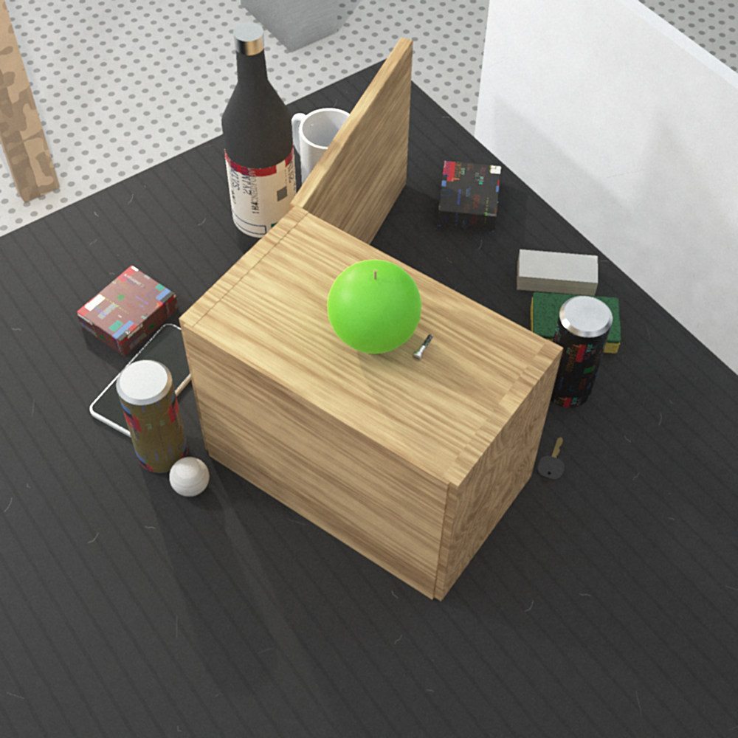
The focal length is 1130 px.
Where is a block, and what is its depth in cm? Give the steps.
Location: (557, 272)
Edges: (517, 269), (597, 276)
Apparent span = √((597 - 517)² + (276 - 269)²) = 80 px
Physical span ≈ 9.2 cm
Depth = focal length · physical span / apparent span = 1130 · 9.2 / 80 = 129.9 cm
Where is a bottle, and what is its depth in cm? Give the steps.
Location: (257, 143)
Edges: (224, 140), (291, 132)
Apparent span = √((291 - 224)² + (140 - 132)²) = 67 px
Physical span ≈ 7.3 cm
Depth = focal length · physical span / apparent span = 1130 · 7.3 / 67 = 123.1 cm
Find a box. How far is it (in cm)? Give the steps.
Location: (128, 311)
Edges: (97, 337), (158, 282)
Apparent span = √((158 - 97)² + (337 - 282)²) = 82 px
Physical span ≈ 9.3 cm
Depth = focal length · physical span / apparent span = 1130 · 9.3 / 82 = 128.2 cm
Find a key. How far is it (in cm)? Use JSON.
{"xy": [552, 464], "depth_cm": 118.2}
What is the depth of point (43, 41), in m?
3.000
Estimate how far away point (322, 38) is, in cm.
301.9
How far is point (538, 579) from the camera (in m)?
1.109
